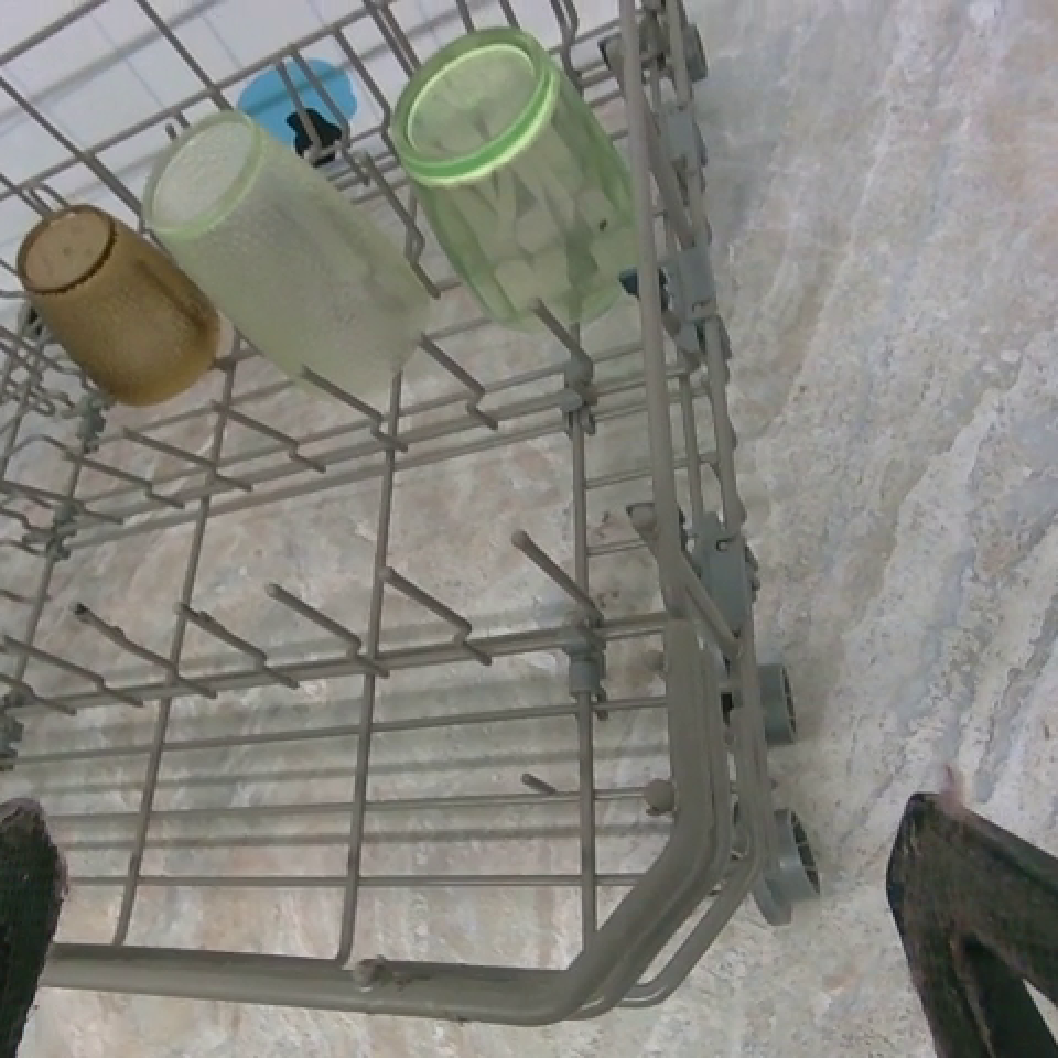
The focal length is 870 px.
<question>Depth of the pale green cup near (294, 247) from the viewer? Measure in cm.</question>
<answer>The depth is 33.2 cm.</answer>
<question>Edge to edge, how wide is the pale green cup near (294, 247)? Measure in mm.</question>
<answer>roughly 69 mm</answer>
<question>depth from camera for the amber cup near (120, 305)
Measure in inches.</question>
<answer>Around 15.3 in.</answer>
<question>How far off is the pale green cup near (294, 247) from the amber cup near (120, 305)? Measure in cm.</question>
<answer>Somewhere around 10.7 cm.</answer>
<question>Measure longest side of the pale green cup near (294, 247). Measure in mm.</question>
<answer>Estimated 130 mm.</answer>
